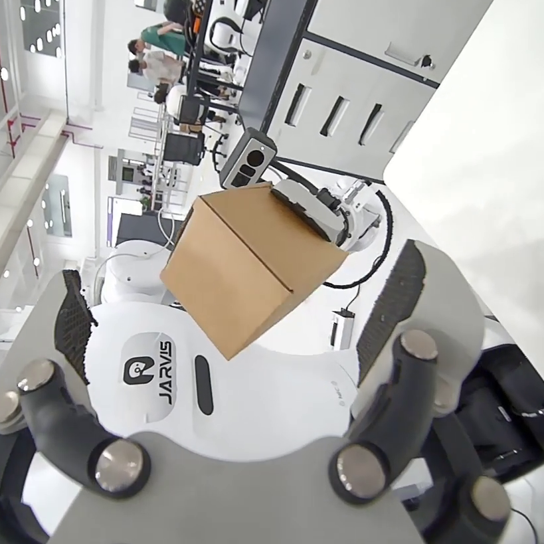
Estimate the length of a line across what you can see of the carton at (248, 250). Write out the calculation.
Real size ~ 10.0 cm
Endpoints: (185, 306), (293, 212)
Apparent size = sqrt((293 - 185)**2 + (306 - 212)**2) = 143 px
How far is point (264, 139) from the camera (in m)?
0.315
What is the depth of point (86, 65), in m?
5.801
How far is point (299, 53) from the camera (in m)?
0.859
